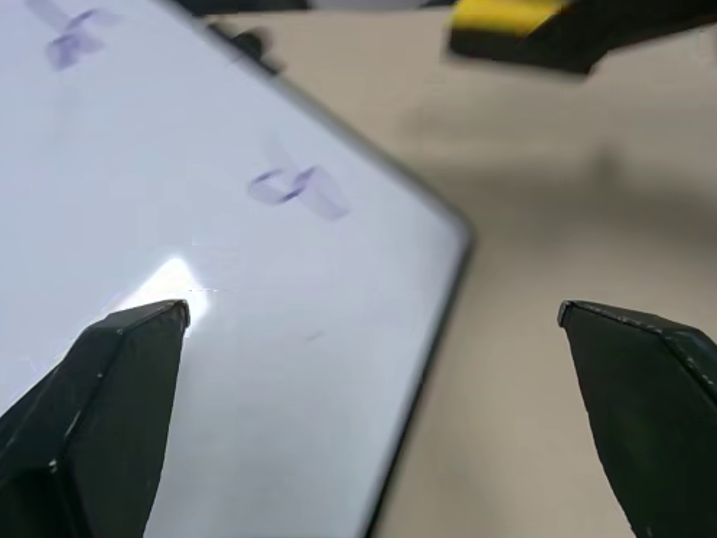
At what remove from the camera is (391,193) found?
0.230m

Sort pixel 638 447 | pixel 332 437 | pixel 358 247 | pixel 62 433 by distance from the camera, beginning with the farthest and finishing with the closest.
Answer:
pixel 358 247 > pixel 332 437 > pixel 638 447 > pixel 62 433

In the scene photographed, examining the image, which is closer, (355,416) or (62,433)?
(62,433)

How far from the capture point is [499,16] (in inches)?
9.49

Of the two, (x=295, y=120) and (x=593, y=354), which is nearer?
(x=593, y=354)

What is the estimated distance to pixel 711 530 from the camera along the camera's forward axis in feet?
0.222

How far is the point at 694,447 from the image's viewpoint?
7.1 centimetres

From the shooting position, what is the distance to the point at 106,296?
14.7 centimetres

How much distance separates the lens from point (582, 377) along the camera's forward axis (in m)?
0.100

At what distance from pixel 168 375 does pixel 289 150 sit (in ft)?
0.447

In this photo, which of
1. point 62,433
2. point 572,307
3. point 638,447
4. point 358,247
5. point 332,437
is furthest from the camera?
point 358,247

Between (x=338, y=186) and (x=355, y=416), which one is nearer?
(x=355, y=416)

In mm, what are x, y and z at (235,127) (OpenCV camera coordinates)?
(-45, -52, 207)

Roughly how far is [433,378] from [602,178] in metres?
0.163

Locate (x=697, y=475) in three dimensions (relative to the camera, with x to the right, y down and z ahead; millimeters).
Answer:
(41, 25, 70)

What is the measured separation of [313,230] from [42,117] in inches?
3.66

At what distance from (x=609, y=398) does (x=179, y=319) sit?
0.242 ft

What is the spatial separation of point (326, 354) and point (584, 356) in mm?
89

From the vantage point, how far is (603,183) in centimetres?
29.5

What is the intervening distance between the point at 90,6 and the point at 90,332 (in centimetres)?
17.9

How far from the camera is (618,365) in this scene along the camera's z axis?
88mm

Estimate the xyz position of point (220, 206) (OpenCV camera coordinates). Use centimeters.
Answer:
(-4.5, -2.0, 18.4)

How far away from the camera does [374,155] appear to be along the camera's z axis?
239 mm
